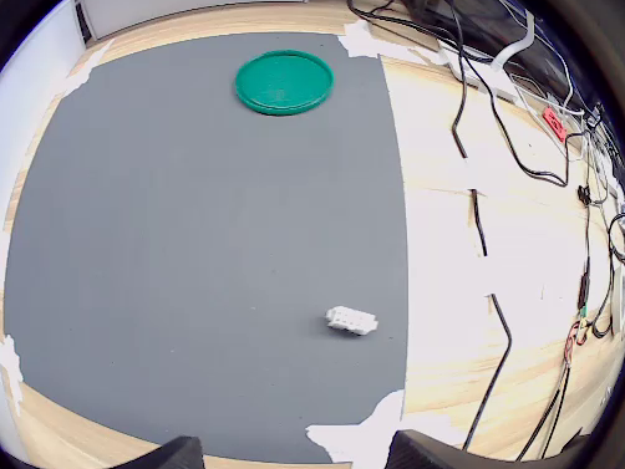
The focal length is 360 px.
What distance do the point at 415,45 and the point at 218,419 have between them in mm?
416

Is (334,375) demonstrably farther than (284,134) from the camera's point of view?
No

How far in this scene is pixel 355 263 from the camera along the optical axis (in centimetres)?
23.5

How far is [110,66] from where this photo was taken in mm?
297

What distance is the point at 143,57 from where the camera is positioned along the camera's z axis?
29.9 cm

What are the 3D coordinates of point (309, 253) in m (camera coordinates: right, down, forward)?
(-0.002, 0.012, 0.235)

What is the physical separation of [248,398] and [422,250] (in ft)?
0.513

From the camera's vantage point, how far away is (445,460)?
51 mm

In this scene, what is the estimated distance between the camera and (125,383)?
19.6 cm

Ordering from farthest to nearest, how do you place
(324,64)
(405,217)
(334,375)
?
(324,64)
(405,217)
(334,375)

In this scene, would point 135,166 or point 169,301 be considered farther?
point 135,166

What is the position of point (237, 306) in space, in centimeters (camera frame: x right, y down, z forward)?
(-4.8, 4.6, 22.1)

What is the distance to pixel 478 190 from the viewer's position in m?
0.261

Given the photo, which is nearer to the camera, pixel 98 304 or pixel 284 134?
pixel 98 304

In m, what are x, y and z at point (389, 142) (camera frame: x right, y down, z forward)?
(0.062, -0.075, 0.268)

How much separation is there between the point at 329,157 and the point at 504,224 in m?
0.161

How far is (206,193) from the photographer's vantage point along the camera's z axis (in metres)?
0.245

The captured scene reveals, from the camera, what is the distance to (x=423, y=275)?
23.6 cm

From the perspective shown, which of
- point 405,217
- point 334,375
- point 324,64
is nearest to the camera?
point 334,375

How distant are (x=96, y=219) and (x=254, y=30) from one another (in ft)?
0.843

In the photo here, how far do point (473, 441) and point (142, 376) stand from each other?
0.260m

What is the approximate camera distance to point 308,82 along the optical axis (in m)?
0.280

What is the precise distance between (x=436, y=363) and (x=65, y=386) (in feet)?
0.970
